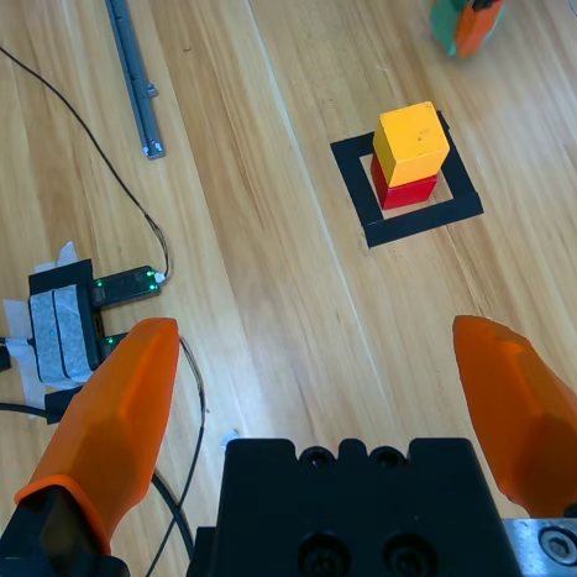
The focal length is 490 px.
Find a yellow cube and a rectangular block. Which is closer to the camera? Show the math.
Yellow cube: at (412, 145), depth: about 33.6 cm
Rectangular block: at (409, 194), depth: about 39.1 cm
Compare the depths: 33.6 < 39.1
Closer: yellow cube
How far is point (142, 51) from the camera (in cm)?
45.5
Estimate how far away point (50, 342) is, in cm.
37.9
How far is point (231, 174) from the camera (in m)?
0.425
